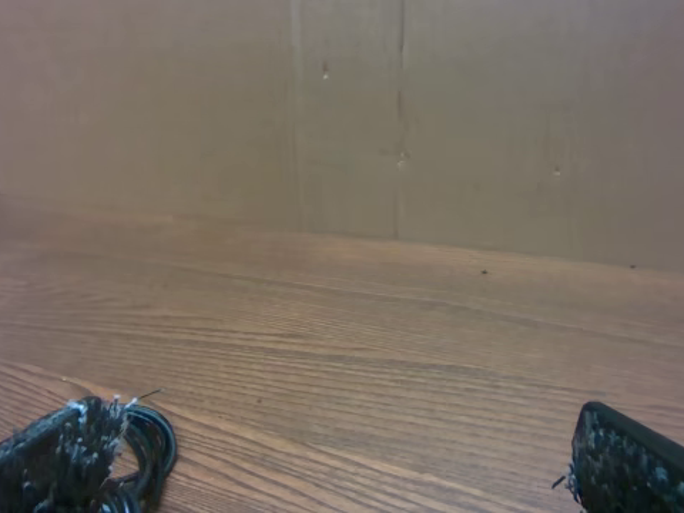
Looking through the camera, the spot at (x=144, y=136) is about 736 millimetres away.
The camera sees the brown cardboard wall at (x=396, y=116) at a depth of 585 millimetres.
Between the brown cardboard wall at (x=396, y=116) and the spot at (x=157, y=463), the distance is 461 millimetres.
